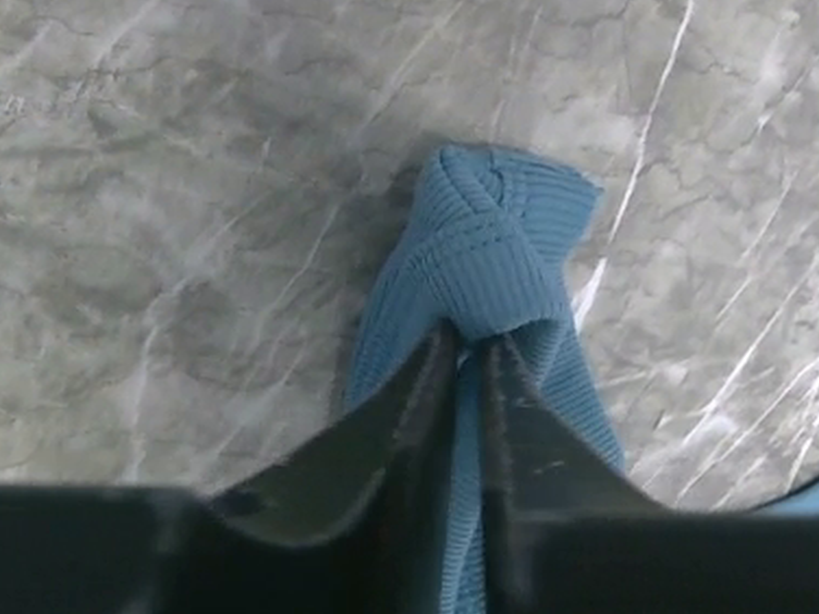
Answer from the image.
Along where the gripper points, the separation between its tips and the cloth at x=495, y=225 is 1.8 centimeters.
